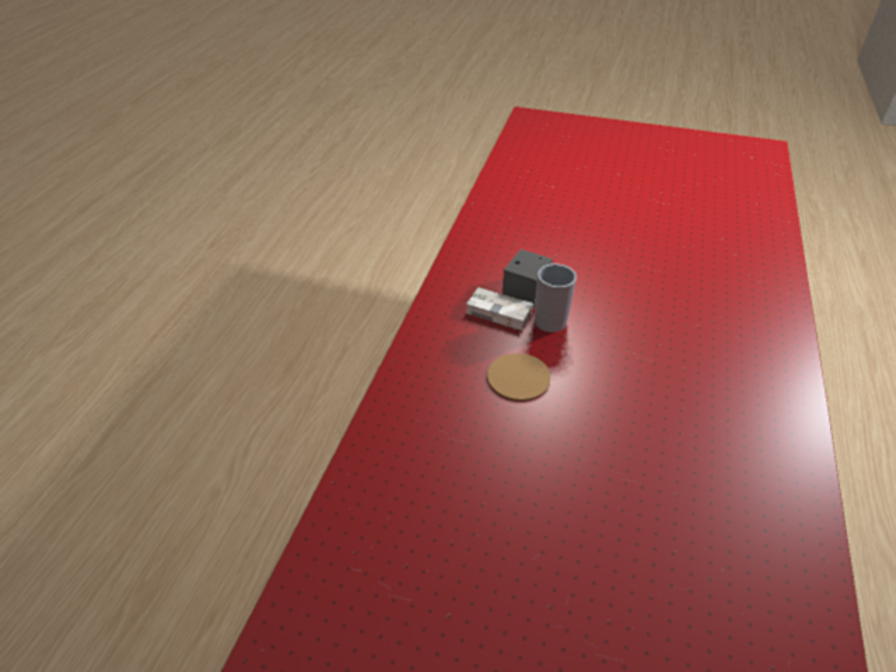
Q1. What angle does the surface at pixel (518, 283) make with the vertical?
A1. Approximately 1°.

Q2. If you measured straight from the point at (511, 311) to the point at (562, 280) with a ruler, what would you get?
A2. Approximately 9 cm.

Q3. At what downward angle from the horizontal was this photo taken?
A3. Approximately 43°.

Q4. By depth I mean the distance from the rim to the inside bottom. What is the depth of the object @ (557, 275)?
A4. Approximately 8 cm.

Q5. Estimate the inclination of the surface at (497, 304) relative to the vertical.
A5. Approximately 89°.

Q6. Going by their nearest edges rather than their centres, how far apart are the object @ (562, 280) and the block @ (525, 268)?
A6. Approximately 1 cm.

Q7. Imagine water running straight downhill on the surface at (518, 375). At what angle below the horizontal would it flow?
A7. Approximately 0°.

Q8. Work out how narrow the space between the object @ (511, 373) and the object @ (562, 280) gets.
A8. Approximately 6 cm.

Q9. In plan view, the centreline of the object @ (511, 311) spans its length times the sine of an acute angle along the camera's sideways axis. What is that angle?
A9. Approximately 65°.

